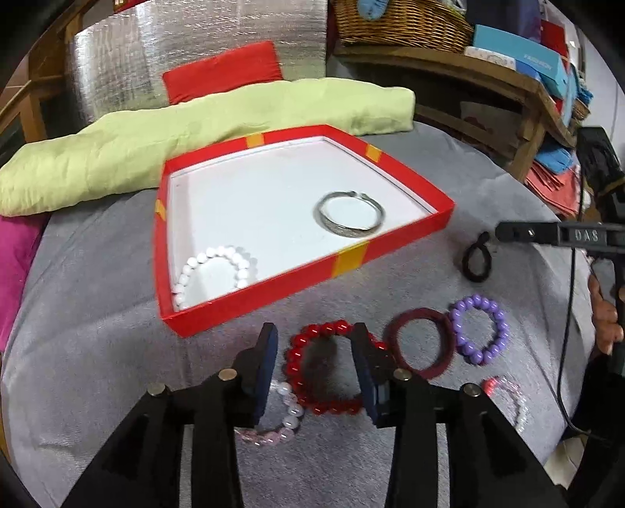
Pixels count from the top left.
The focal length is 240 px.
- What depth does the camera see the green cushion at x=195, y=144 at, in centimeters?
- 27.8 cm
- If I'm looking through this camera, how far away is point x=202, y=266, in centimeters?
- 18.4 cm
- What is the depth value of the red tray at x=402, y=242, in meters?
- 0.193 m
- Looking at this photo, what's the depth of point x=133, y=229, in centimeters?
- 22.7 cm
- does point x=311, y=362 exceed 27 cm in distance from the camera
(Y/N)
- N
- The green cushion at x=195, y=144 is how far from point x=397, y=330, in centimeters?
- 33.7 cm
